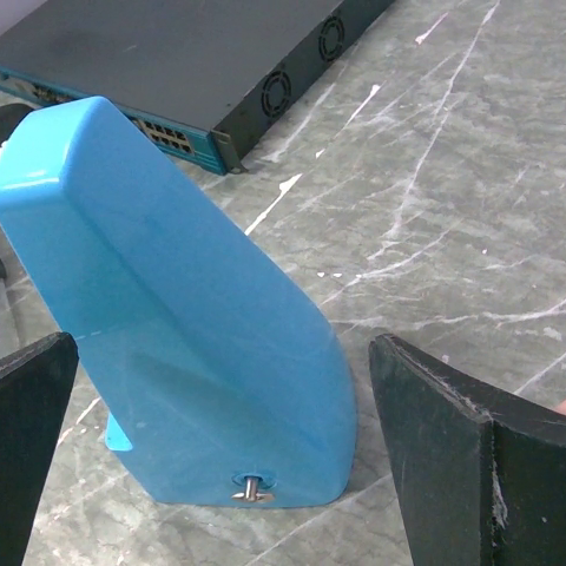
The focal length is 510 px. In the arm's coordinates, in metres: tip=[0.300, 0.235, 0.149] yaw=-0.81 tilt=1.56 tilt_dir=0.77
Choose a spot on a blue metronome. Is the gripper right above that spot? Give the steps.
Blue metronome: pixel (212, 359)
Where the gripper would land: (276, 427)
Error right in the picture ≈ -0.009 m
Error up in the picture ≈ 0.007 m
Picture right, in the arm's axes = (cos(yaw), sin(yaw)) = (cos(-0.81), sin(-0.81)) = (0.689, -0.724)
Picture up, in the arm's axes = (-sin(yaw), cos(yaw)) = (0.724, 0.689)
Move = error right × picture right + error up × picture up = -0.009 × (0.689, -0.724) + 0.007 × (0.724, 0.689) = (-0.001, 0.011) m
Goal = tip + move = (0.300, 0.235) + (-0.001, 0.011) = (0.299, 0.246) m
Distance to move = √((-0.001)² + 0.011²) = 0.011 m
Lined up (within 0.02 m)? 0.011 < 0.02, so yes
